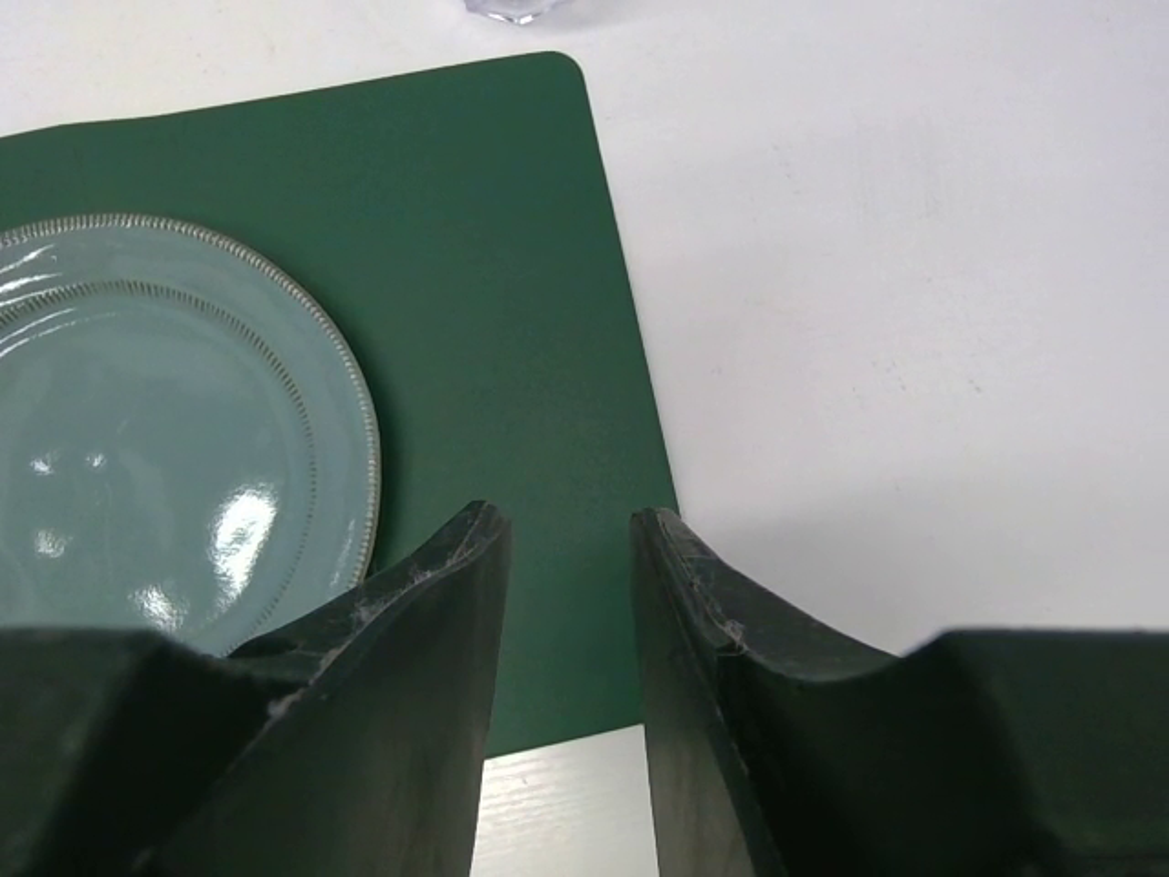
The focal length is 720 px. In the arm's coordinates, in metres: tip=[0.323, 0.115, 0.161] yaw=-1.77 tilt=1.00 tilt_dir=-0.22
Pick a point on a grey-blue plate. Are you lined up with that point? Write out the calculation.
Grey-blue plate: at (192, 475)
Going straight down, the gripper lands at: (560, 526)
Gap right in the image ≈ -0.149 m
Gap up in the image ≈ 0.019 m
Image right, in the arm's axes = (cos(yaw), sin(yaw)) = (cos(-1.77), sin(-1.77)) = (-0.198, -0.980)
Image up, in the arm's axes = (-sin(yaw), cos(yaw)) = (0.980, -0.198)
Move = gap right × image right + gap up × image up = -0.149 × (-0.198, -0.980) + 0.019 × (0.980, -0.198) = (0.048, 0.142) m
Goal = tip + move = (0.323, 0.115) + (0.048, 0.142) = (0.371, 0.257) m
Length of the move = √(0.048² + 0.142²) = 0.150 m
Lined up (within 0.02 m)? 0.150 ≥ 0.02, so no
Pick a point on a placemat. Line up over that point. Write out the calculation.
Placemat: at (431, 201)
Going straight down, the gripper lands at: (560, 526)
Gap right in the image ≈ -0.058 m
Gap up in the image ≈ 0.141 m
Image right, in the arm's axes = (cos(yaw), sin(yaw)) = (cos(-1.77), sin(-1.77)) = (-0.198, -0.980)
Image up, in the arm's axes = (-sin(yaw), cos(yaw)) = (0.980, -0.198)
Move = gap right × image right + gap up × image up = -0.058 × (-0.198, -0.980) + 0.141 × (0.980, -0.198) = (0.150, 0.029) m
Goal = tip + move = (0.323, 0.115) + (0.150, 0.029) = (0.473, 0.144) m
Length of the move = √(0.150² + 0.029²) = 0.153 m
Lined up before the move (within 0.02 m)? 0.153 ≥ 0.02, so no
